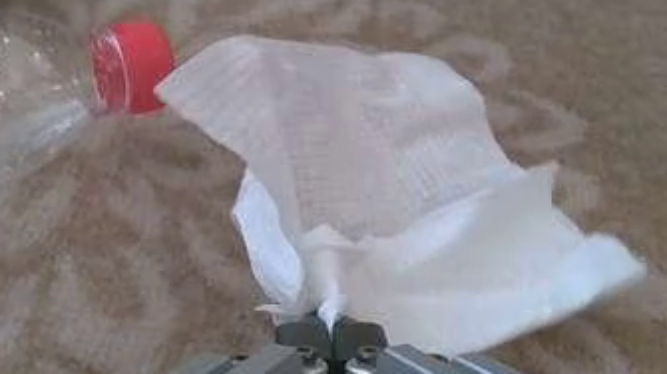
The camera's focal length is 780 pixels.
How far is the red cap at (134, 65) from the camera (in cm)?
26.3
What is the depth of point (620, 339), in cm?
26.5
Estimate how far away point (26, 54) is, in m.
0.25
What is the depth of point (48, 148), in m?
0.26
